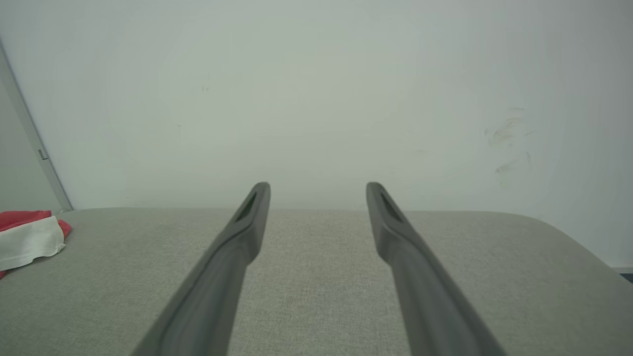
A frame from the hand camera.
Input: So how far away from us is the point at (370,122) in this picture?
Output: approx. 599mm
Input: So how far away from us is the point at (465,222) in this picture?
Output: approx. 415mm
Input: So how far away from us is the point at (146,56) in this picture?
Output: approx. 628mm
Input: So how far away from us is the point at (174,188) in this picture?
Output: approx. 761mm
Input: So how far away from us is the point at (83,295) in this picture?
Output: approx. 295mm
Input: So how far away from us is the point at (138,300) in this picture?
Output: approx. 285mm
